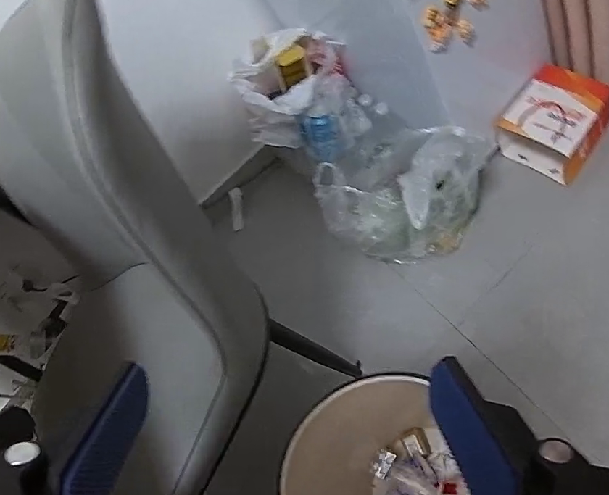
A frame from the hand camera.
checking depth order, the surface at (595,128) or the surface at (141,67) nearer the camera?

The surface at (595,128)

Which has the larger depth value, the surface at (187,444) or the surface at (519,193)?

The surface at (519,193)

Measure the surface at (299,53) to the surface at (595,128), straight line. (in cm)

About 73.9 centimeters

